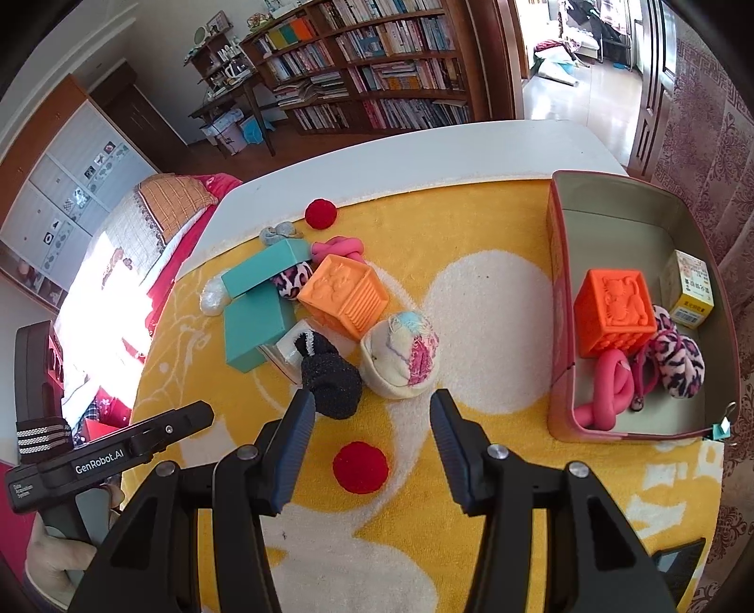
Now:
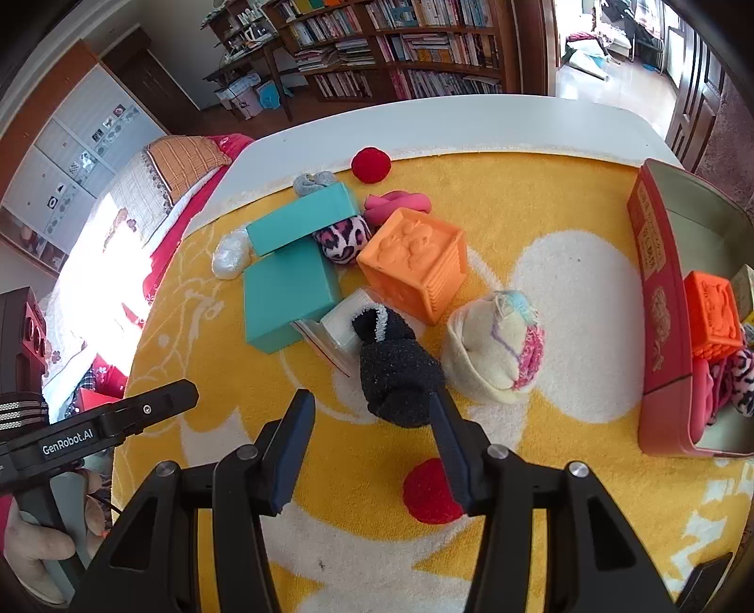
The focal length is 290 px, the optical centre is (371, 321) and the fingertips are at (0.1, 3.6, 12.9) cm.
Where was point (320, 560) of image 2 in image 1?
[283, 531]
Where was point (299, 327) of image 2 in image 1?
[262, 350]
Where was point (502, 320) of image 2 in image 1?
[392, 334]
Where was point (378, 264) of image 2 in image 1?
[310, 300]
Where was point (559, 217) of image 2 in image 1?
[474, 240]
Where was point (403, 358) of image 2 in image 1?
[325, 366]
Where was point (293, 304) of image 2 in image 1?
[258, 333]
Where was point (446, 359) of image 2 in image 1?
[361, 366]
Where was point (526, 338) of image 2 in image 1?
[412, 346]
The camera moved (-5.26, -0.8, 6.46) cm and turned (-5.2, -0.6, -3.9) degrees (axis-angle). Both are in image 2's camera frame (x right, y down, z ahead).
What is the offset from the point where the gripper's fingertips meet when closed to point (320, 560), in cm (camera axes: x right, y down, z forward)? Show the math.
In image 1: (283, 531)
Lens distortion: too large to triangulate
Estimated depth ≈ 15.6 cm
Right of the camera ≈ -3.7 cm
Down from the camera ≈ 17.5 cm
Offset = (right, down, depth) - fingertips = (-3.7, 17.5, 15.6) - (0.1, 3.6, 12.9) = (-3.8, 13.9, 2.7) cm
Between the fingers? no
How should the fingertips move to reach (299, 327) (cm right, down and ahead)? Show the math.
In image 1: (262, 350)
Lens distortion: too large to triangulate
Estimated depth ≈ 20.4 cm
Right of the camera = (x - centre x) × depth / focal length = (299 - 371) × 20.4 / 290 = -5.1 cm
Down from the camera = (y - centre y) × depth / focal length = (327 - 321) × 20.4 / 290 = 0.4 cm
Offset = (right, down, depth) - fingertips = (-5.1, 0.4, 20.4) - (0.1, 3.6, 12.9) = (-5.2, -3.2, 7.5) cm
Between the fingers? no
